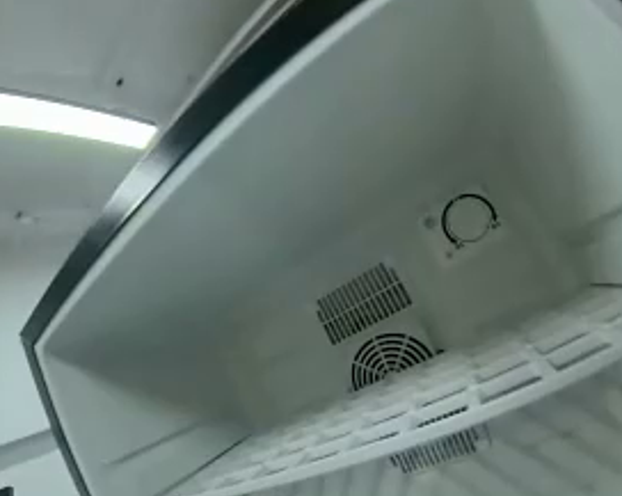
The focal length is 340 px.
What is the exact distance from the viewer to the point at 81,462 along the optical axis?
0.187 metres

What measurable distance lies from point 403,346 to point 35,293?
311.2 centimetres

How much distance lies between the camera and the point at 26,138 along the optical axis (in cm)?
207.0

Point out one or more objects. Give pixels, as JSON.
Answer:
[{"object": "white slatted shelf", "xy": [465, 382]}]

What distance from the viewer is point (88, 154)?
8.357 ft

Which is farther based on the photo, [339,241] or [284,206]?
[339,241]

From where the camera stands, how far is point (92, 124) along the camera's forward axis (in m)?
1.804

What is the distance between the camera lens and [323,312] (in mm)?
335

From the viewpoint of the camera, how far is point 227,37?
8.359 feet

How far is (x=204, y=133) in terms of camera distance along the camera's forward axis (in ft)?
0.531

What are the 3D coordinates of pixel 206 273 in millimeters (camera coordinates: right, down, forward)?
(-81, 18, 263)

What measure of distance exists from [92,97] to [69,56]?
38.6 centimetres

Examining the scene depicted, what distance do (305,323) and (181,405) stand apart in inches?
5.84

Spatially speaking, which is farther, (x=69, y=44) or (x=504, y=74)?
(x=69, y=44)

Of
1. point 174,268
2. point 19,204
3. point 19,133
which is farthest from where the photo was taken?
point 19,204

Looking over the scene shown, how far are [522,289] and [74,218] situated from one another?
337.6cm

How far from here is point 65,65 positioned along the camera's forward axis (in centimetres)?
193.4

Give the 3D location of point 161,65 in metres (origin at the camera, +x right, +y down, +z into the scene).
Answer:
(-1.061, -1.417, 2.425)
